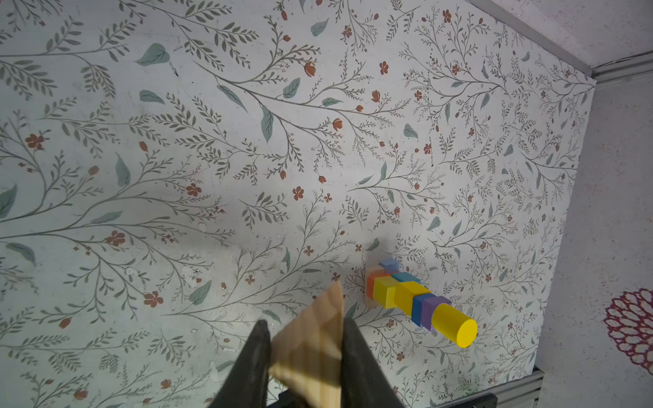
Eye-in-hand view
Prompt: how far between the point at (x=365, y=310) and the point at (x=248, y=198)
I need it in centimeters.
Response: 26 centimetres

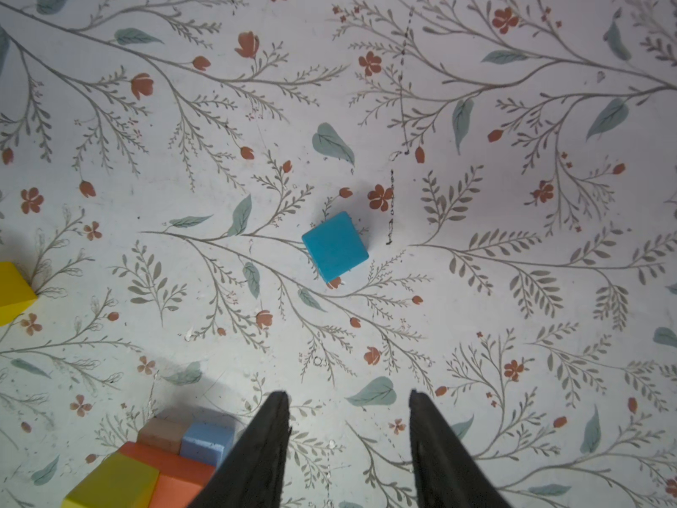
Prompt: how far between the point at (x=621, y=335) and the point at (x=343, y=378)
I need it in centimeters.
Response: 19 centimetres

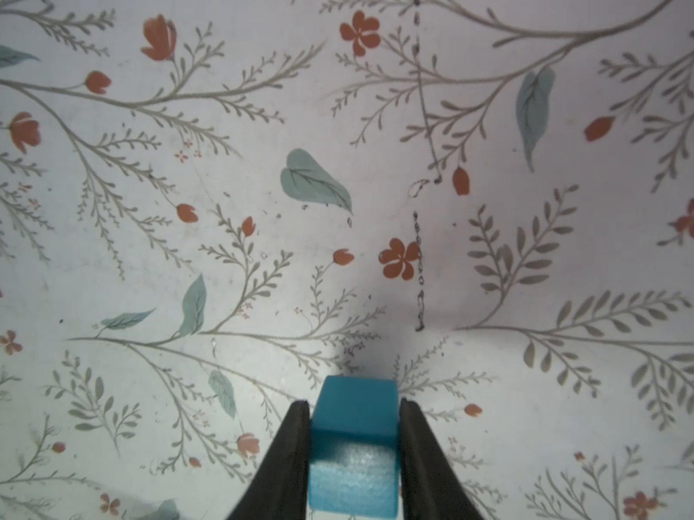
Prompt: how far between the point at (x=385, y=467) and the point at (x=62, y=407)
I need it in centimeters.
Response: 17 centimetres

